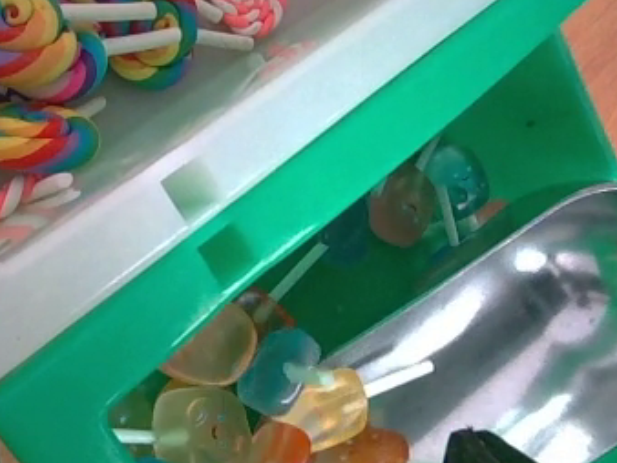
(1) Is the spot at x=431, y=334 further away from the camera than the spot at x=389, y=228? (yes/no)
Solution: No
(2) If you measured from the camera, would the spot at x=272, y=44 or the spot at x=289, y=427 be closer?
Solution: Going with the spot at x=289, y=427.
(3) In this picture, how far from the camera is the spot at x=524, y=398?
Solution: The depth is 18 centimeters.
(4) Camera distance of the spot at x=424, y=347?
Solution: Looks like 17 centimeters.
